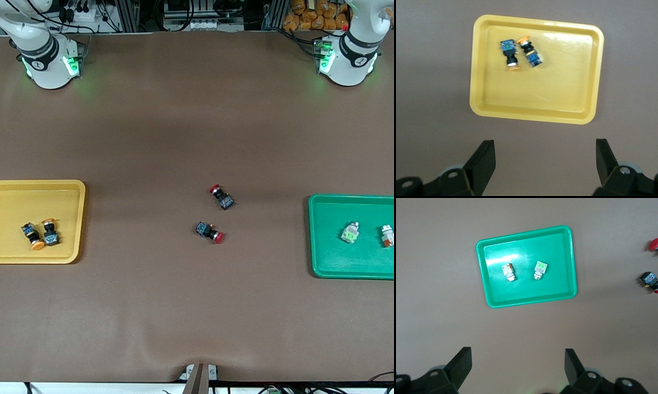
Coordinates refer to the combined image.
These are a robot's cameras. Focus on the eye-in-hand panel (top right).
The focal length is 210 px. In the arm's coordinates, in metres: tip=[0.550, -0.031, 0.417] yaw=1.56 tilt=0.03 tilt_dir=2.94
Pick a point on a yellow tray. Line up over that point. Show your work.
Yellow tray: pixel (552, 92)
Spot straight below the gripper: (553, 76)
Gap right in the picture ≈ -0.004 m
Gap up in the picture ≈ -0.045 m
Picture right, in the arm's axes = (cos(yaw), sin(yaw)) = (cos(1.56), sin(1.56)) = (0.011, 1.000)
Picture up, in the arm's axes = (-sin(yaw), cos(yaw)) = (-1.000, 0.011)
Move = gap right × picture right + gap up × picture up = -0.004 × (0.011, 1.000) + (-0.045) × (-1.000, 0.011) = (0.045, -0.004) m
Goal = tip + move = (0.550, -0.031) + (0.045, -0.004) = (0.595, -0.035) m
Length of the move = √(0.045² + (-0.004)²) = 0.045 m
Lined up to begin with (within 0.02 m)? 0.045 ≥ 0.02, so no
